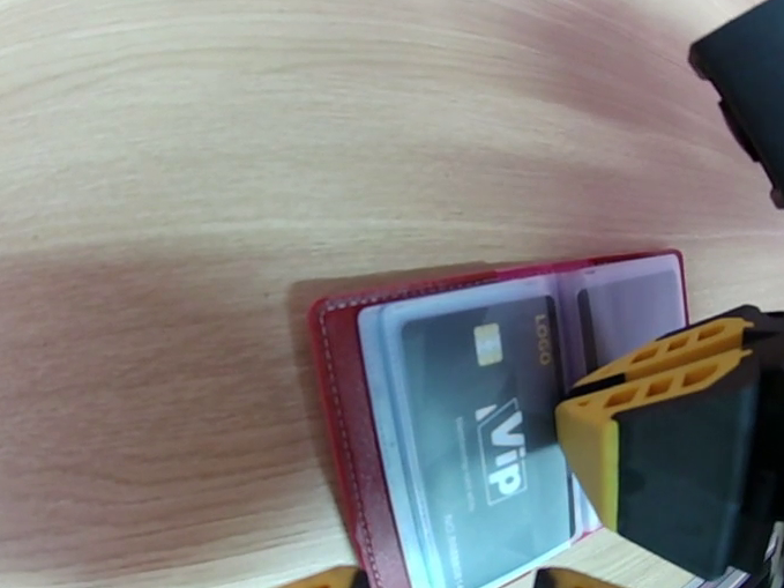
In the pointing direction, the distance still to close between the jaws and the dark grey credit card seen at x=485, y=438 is 0.05 metres.
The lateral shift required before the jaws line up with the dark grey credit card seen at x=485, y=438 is 0.01 metres right.
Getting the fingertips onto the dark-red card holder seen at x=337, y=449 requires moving 0.03 metres left, 0.01 metres up and 0.04 metres forward.
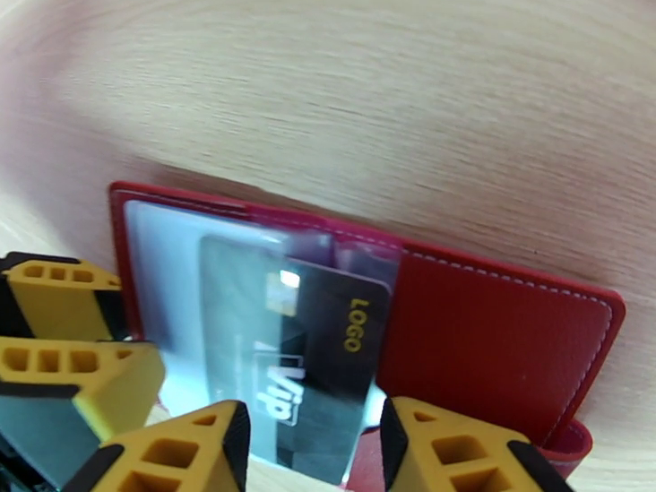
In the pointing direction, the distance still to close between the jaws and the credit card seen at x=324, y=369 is 0.01 metres.
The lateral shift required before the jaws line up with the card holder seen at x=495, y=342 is 0.04 metres right.
